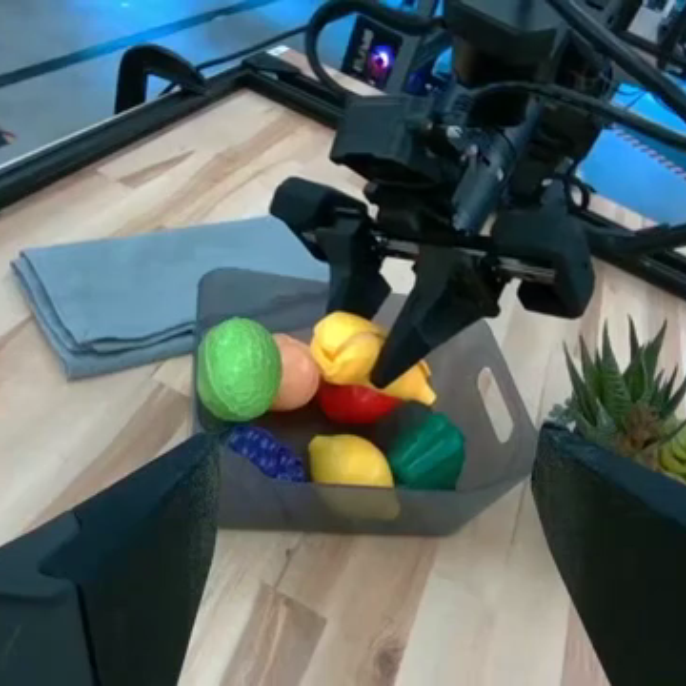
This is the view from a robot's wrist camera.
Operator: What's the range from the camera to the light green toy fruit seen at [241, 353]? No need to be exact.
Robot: Around 0.34 metres.
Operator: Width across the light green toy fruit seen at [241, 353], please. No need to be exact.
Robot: Around 0.05 metres.
